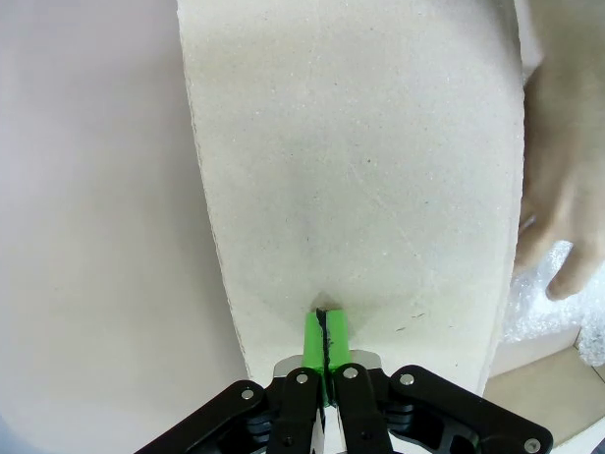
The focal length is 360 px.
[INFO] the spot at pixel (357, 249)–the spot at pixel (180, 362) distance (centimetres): 19
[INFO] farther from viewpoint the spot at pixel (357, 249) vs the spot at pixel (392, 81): spot at pixel (357, 249)
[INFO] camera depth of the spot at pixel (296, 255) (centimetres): 14
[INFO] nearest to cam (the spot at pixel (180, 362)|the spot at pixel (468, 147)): spot at pixel (468, 147)
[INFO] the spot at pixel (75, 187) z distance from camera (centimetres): 20
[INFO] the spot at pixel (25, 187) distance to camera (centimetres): 19
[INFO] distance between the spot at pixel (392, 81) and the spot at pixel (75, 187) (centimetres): 20
